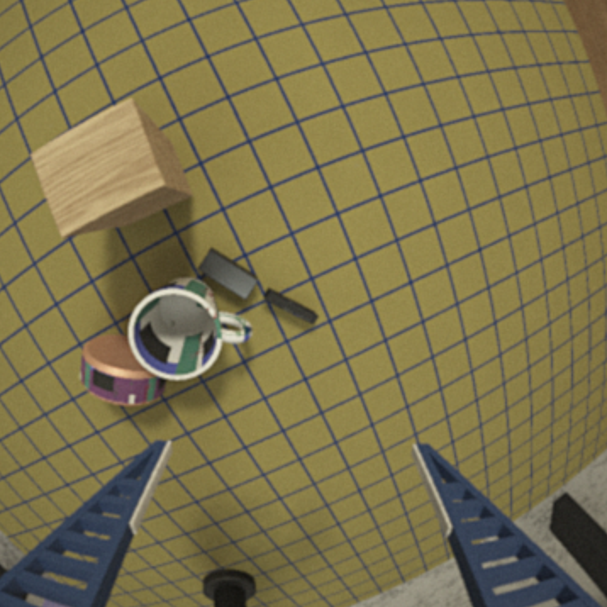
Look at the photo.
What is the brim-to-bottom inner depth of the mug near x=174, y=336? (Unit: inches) 3
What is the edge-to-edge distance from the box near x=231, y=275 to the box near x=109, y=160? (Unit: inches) 2
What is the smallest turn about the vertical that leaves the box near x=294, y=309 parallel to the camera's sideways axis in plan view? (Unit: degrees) 30
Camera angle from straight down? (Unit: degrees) 18
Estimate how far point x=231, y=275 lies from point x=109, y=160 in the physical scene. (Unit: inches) 7
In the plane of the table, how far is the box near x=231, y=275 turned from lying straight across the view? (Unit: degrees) 36
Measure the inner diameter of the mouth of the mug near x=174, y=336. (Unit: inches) 3
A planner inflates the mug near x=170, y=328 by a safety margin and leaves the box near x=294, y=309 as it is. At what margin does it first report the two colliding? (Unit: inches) 1
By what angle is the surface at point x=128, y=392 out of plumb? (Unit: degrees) 71
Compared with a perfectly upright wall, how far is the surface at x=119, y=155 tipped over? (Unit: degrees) 90
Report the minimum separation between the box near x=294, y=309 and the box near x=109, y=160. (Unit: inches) 5
